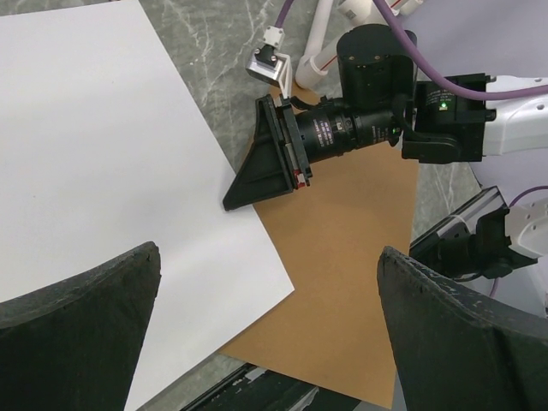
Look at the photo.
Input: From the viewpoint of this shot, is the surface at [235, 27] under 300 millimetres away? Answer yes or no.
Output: no
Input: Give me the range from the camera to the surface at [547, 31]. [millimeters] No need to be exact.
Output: ~640 millimetres
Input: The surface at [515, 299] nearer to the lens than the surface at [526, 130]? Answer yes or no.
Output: no
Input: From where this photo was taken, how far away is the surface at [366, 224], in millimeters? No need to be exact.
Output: ~556 millimetres
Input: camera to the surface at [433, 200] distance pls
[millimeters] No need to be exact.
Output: ~672 millimetres
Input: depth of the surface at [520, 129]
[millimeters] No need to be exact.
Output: ~322 millimetres
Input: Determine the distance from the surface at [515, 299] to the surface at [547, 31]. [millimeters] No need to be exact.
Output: ~501 millimetres
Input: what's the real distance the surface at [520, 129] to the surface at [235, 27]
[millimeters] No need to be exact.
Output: ~403 millimetres
